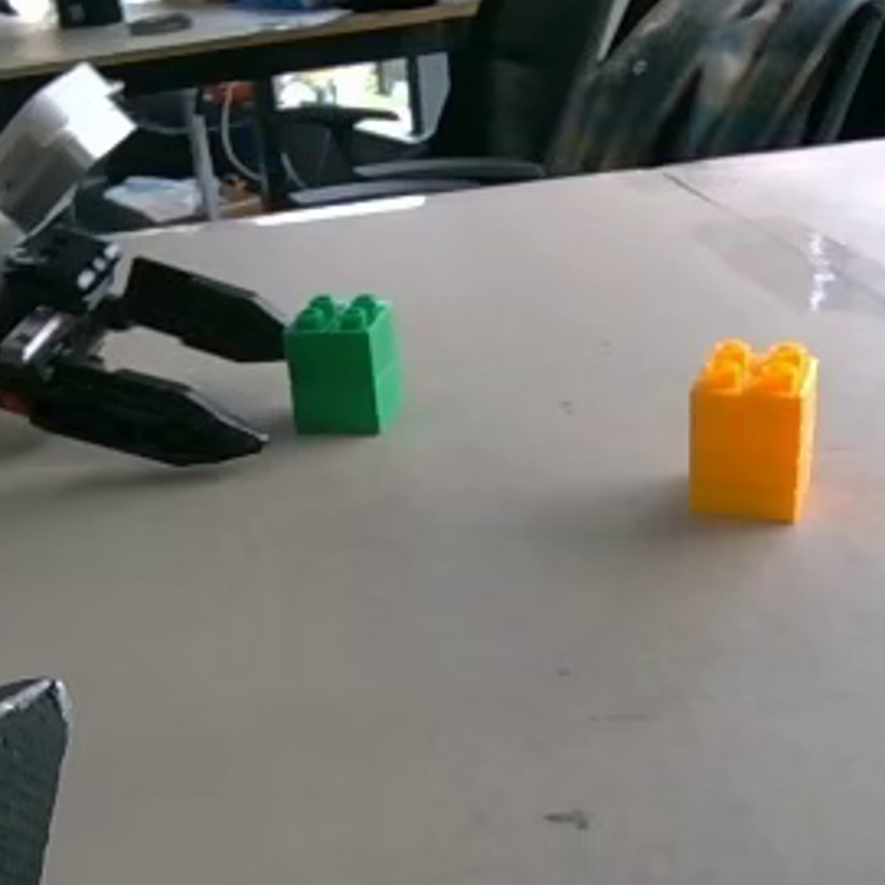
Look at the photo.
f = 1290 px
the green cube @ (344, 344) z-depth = 43 cm
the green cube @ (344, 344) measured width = 4 cm
